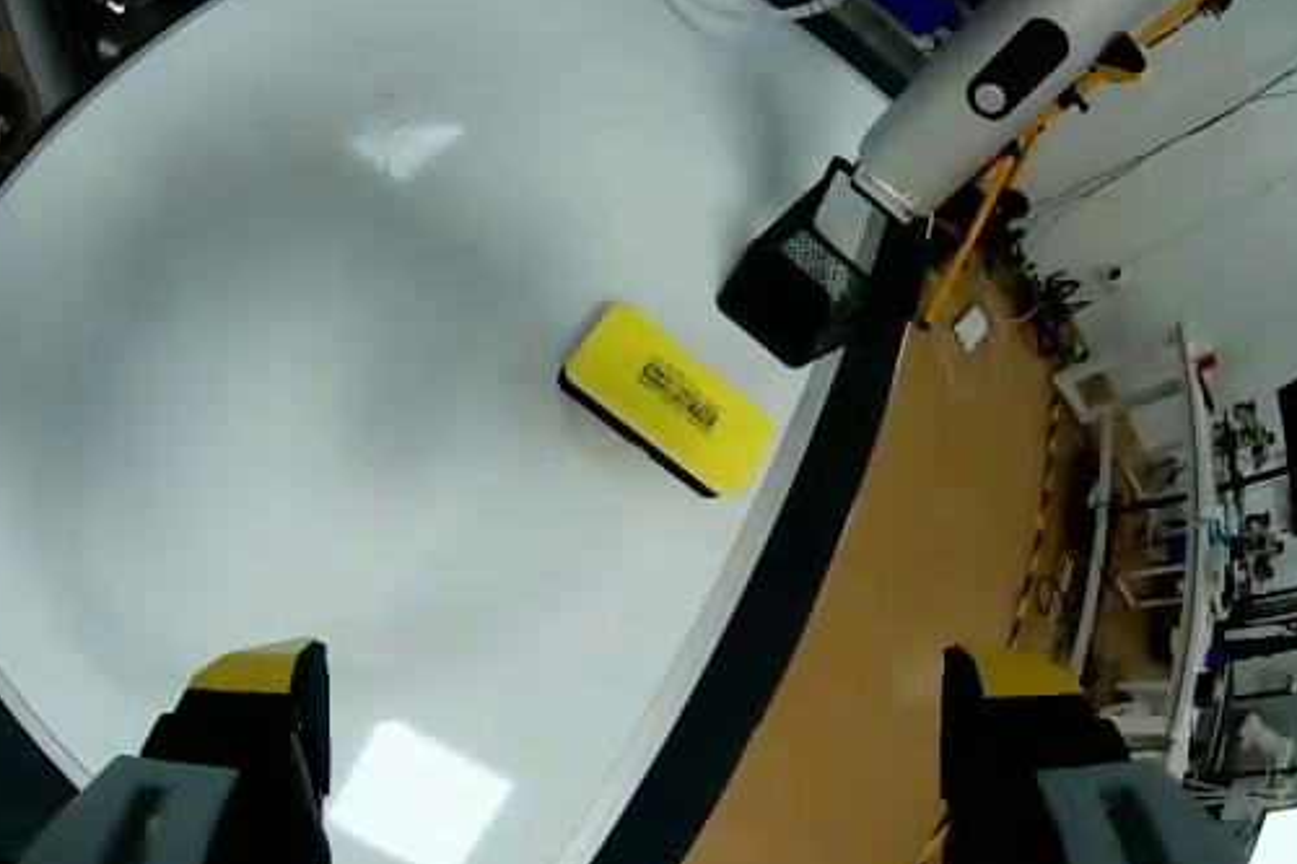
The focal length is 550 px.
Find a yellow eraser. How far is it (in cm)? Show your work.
Position in the image: (642, 385)
Edges: (585, 337), (756, 472)
Span in pixels = √((756 − 585)² + (472 − 337)²) = 218 px
Actual span ≈ 11.2 cm
Depth = focal length × actual span / span in pixels = 550 × 11.2 / 218 = 28.3 cm
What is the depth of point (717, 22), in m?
0.432
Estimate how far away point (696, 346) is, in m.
0.318
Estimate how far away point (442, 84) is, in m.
0.302
